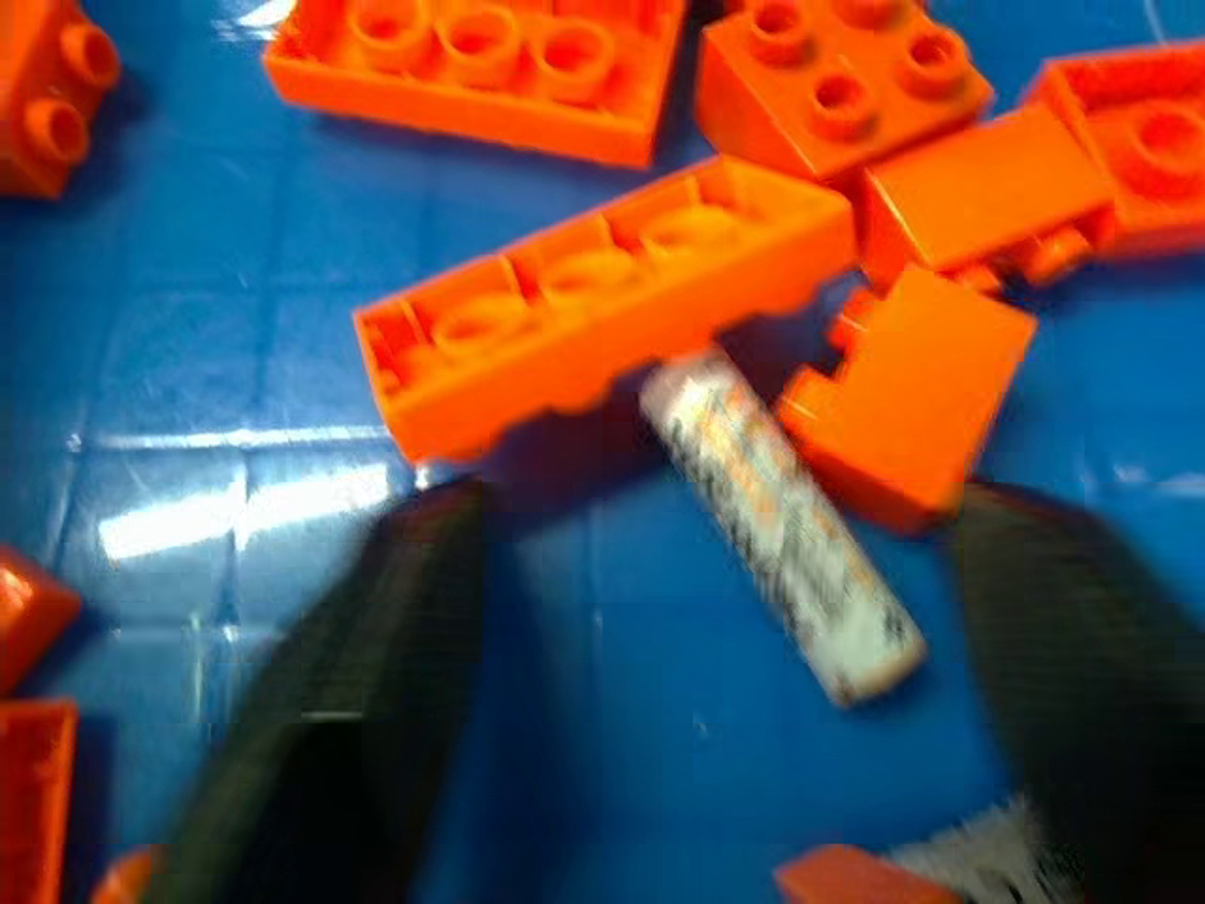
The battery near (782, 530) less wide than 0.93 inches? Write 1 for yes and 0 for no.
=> 1
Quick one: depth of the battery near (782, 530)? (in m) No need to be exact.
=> 0.09 meters
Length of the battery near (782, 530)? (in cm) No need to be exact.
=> 5 centimeters
